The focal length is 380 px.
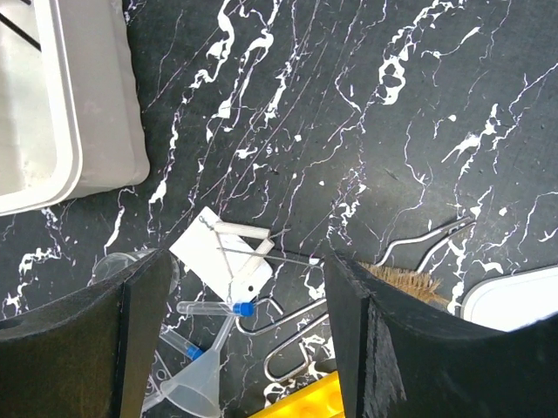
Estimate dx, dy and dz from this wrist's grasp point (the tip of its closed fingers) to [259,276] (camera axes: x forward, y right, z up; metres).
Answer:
(0.215, -0.006, -0.046)

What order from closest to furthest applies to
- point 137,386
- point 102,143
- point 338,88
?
point 137,386, point 102,143, point 338,88

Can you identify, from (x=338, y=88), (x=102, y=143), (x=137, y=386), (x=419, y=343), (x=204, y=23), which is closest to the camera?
(x=419, y=343)

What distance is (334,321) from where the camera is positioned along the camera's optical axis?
5.07 inches

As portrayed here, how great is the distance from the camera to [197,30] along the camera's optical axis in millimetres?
382

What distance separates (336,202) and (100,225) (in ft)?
0.842

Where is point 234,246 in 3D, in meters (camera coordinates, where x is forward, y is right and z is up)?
(0.371, -0.045, -0.037)

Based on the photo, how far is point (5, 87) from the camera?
0.425m

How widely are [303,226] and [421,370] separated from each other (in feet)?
0.984

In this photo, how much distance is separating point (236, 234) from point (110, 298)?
0.919ft

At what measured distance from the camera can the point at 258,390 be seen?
37.1cm

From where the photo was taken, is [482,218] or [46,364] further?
[482,218]

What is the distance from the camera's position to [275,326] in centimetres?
36.6

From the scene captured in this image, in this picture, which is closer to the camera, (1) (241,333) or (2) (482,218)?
(2) (482,218)

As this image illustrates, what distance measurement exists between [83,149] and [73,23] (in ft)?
0.332

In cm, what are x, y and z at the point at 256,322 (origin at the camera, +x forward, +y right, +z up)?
(37.1, -2.2, -11.2)

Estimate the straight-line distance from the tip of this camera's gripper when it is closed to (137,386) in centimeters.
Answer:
5.9

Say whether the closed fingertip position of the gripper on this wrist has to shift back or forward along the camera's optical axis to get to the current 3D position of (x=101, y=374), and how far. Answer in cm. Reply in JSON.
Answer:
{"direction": "back", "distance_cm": 6.5}

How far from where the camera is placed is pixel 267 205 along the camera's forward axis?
368mm

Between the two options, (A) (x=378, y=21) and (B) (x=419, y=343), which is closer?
(B) (x=419, y=343)

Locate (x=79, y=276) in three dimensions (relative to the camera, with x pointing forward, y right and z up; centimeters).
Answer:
(41.5, -22.5, -7.6)

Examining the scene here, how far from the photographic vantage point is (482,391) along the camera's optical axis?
5.1 cm

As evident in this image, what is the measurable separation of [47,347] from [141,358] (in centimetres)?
5.5

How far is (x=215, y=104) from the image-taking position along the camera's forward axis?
379mm

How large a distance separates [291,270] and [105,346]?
0.284 metres

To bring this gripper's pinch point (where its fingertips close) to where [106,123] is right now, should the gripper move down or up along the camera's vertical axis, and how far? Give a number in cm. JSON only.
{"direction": "up", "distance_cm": 9.0}

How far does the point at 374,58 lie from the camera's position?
1.137 ft
